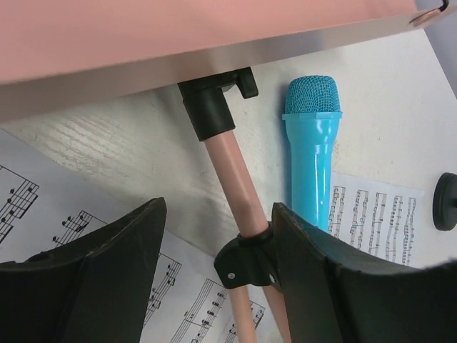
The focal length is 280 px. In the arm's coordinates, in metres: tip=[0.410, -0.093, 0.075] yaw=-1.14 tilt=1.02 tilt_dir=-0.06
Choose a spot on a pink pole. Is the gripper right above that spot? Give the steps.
Pink pole: pixel (226, 156)
Where the gripper would land: (170, 196)
Offset right in the picture ≈ 0.004 m
Offset up in the picture ≈ 0.027 m
Picture right, in the arm's axes = (cos(yaw), sin(yaw)) = (cos(-1.14), sin(-1.14)) = (0.418, -0.909)
Picture up, in the arm's axes = (-sin(yaw), cos(yaw)) = (0.909, 0.418)
Move = offset right × picture right + offset up × picture up = 0.004 × (0.418, -0.909) + 0.027 × (0.909, 0.418) = (0.026, 0.008) m
New position = tip + move = (0.410, -0.093) + (0.026, 0.008) = (0.436, -0.085) m
Distance to move = √(0.026² + 0.008²) = 0.027 m
Lined up (within 0.02 m)? 0.027 ≥ 0.02, so no
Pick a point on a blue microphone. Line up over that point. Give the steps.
Blue microphone: pixel (311, 118)
Where the gripper would land: (170, 196)
Offset right in the picture ≈ 0.095 m
Offset up in the picture ≈ 0.059 m
Picture right, in the arm's axes = (cos(yaw), sin(yaw)) = (cos(-1.14), sin(-1.14)) = (0.418, -0.909)
Picture up, in the arm's axes = (-sin(yaw), cos(yaw)) = (0.909, 0.418)
Move = offset right × picture right + offset up × picture up = 0.095 × (0.418, -0.909) + 0.059 × (0.909, 0.418) = (0.093, -0.062) m
New position = tip + move = (0.410, -0.093) + (0.093, -0.062) = (0.503, -0.155) m
Distance to move = √(0.093² + (-0.062)²) = 0.112 m
Lined up to begin with (within 0.02 m)? 0.112 ≥ 0.02, so no
